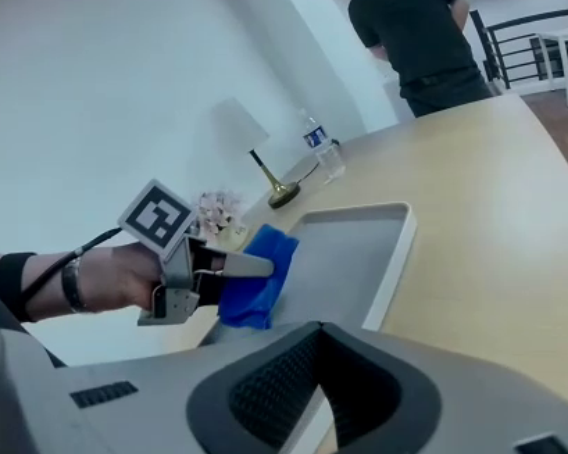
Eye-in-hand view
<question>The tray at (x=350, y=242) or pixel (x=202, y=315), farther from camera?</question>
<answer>Pixel (x=202, y=315).</answer>
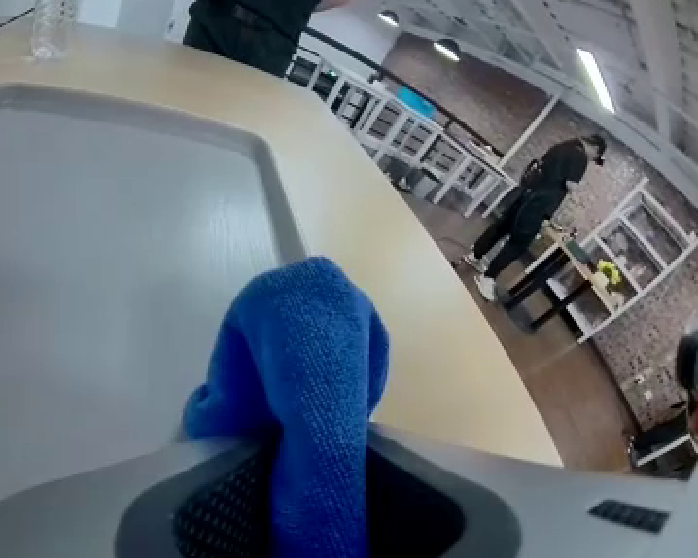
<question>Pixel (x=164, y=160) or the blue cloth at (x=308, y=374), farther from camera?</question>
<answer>Pixel (x=164, y=160).</answer>
